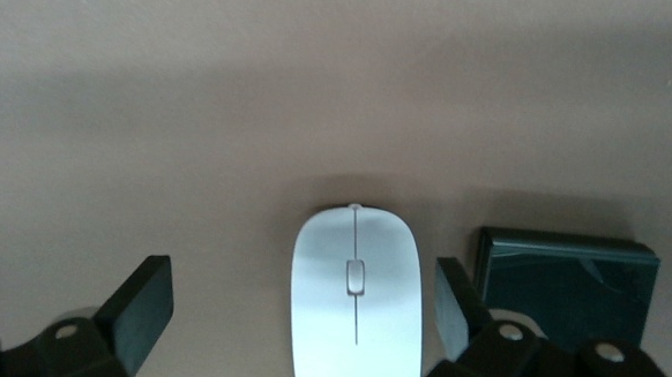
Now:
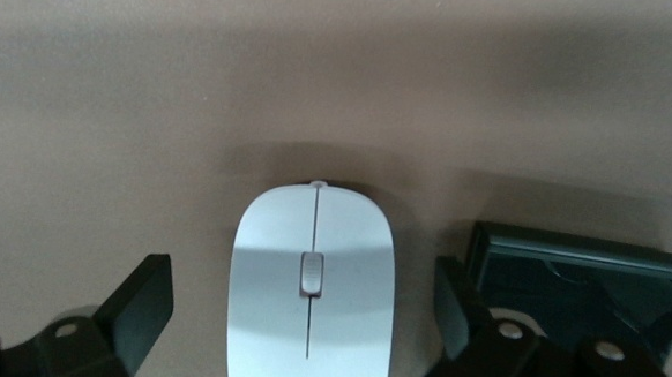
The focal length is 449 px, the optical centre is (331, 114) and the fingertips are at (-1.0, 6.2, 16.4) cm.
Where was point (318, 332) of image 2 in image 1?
[363, 322]
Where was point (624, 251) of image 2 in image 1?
[601, 244]
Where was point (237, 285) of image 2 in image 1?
[298, 289]
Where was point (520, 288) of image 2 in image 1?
[519, 278]
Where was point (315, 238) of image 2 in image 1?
[356, 248]
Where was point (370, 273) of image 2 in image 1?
[400, 274]
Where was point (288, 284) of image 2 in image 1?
[337, 286]
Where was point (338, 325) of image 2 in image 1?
[379, 316]
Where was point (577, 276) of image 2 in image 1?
[565, 265]
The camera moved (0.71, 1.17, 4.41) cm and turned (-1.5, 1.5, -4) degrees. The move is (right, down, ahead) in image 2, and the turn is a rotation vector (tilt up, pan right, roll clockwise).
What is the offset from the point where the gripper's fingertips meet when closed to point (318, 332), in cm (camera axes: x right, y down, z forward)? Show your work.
In image 1: (363, 322)
Lens distortion: small
With the camera's turn undone = (363, 322) rotated by (1.5, -1.5, 4) degrees = (337, 309)
Parallax in y = 309 - 332 = -23 px
Pixels from centre = 309 - 114 = 195 px
Depth = (focal length * move down - pixels from centre * move ahead) / parallax = (449 * 1.17 - 195 * 4.41) / (-23) = (525.33 - 859.95) / (-23) = -334.62 / (-23) = 14.5 cm
Right of the camera = (x - centre x) * depth / focal length = (318 - 331) * 14.5 / 449 = -0.4 cm
Down from the camera = (y - centre y) * depth / focal length = (332 - 114) * 14.5 / 449 = 7.0 cm
From the fingertips = (right, down, depth) - fingertips = (-0.4, 7.0, 14.5) - (-1.0, 6.2, 16.4) = (0.6, 0.8, -1.9) cm
Is that point where the fingertips would close? yes
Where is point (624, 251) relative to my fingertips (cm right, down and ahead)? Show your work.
In image 1: (601, 244)
Lens distortion: small
With the camera's turn undone = (601, 244) rotated by (1.5, -1.5, 4) degrees = (574, 247)
Parallax in x = 574 - 624 = -50 px
Pixels from centre = 574 - 331 = 243 px
Depth = (focal length * move right - pixels from centre * move ahead) / parallax = (449 * 0.71 - 243 * 4.41) / (-50) = (318.79 - 1071.63) / (-50) = -752.84 / (-50) = 15.1 cm
Right of the camera: about 10.0 cm
Down from the camera: about 4.7 cm
From the fingertips = (right, down, depth) - fingertips = (10.0, 4.7, 15.1) - (-1.0, 6.2, 16.4) = (11.0, -1.5, -1.3) cm
Is that point where the fingertips would close? no
